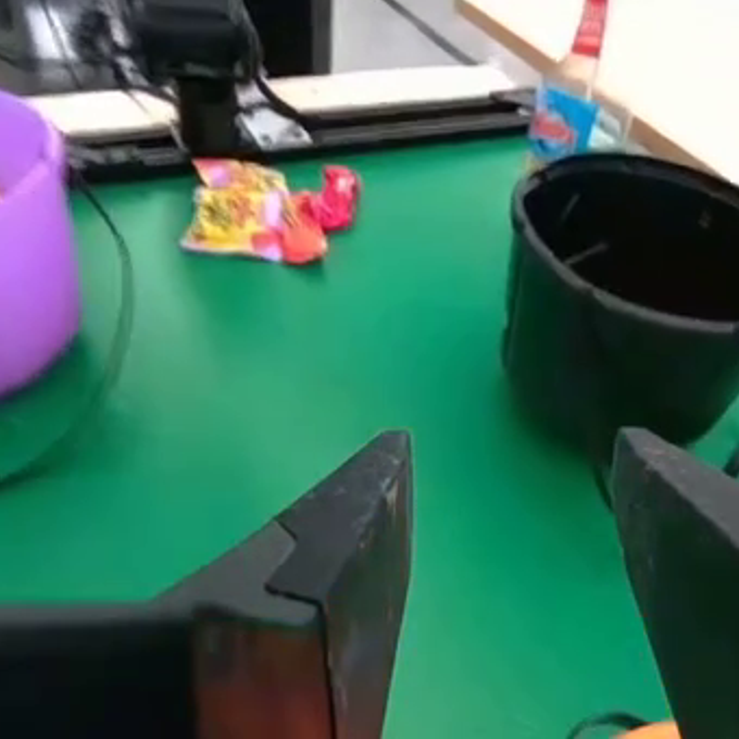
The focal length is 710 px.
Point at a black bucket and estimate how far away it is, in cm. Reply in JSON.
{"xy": [661, 285], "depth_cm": 50.1}
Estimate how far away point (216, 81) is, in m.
0.60
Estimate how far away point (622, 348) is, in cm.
35.6
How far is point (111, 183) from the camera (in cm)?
60.4
